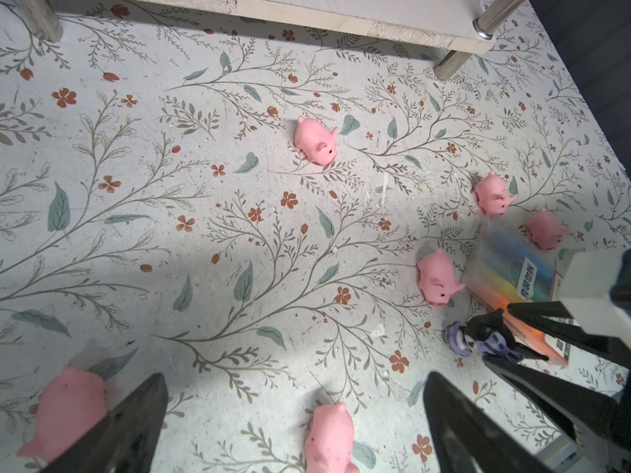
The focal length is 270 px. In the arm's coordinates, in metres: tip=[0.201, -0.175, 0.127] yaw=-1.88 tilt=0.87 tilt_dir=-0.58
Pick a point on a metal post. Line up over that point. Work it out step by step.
Metal post: pixel (482, 25)
Going straight down, the gripper lands at: (246, 366)
Error right in the picture: about 0.253 m
Error up in the picture: about 0.348 m
Picture right, in the arm's axes = (cos(yaw), sin(yaw)) = (cos(-1.88), sin(-1.88)) = (-0.304, -0.953)
Picture up, in the arm's axes = (-sin(yaw), cos(yaw)) = (0.953, -0.304)
Move = error right * picture right + error up * picture up = 0.253 * (-0.304, -0.953) + 0.348 * (0.953, -0.304) = (0.255, -0.347) m
Target = tip + move = (0.201, -0.175) + (0.255, -0.347) = (0.456, -0.522) m
Length of the move = sqrt(0.255^2 + (-0.347)^2) = 0.431 m
Lined up before the move (within 0.02 m)? 0.431 >= 0.02, so no
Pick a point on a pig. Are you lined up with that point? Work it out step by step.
Pig: pixel (314, 140)
Going straight down, the gripper lands at: (246, 366)
Error right in the picture: about 0.050 m
Error up in the picture: about 0.182 m
Picture right, in the arm's axes = (cos(yaw), sin(yaw)) = (cos(-1.88), sin(-1.88)) = (-0.304, -0.953)
Picture up, in the arm's axes = (-sin(yaw), cos(yaw)) = (0.953, -0.304)
Move = error right * picture right + error up * picture up = 0.050 * (-0.304, -0.953) + 0.182 * (0.953, -0.304) = (0.158, -0.103) m
Target = tip + move = (0.201, -0.175) + (0.158, -0.103) = (0.359, -0.278) m
Length of the move = sqrt(0.158^2 + (-0.103)^2) = 0.189 m
Lined up (within 0.02 m)? 0.189 >= 0.02, so no
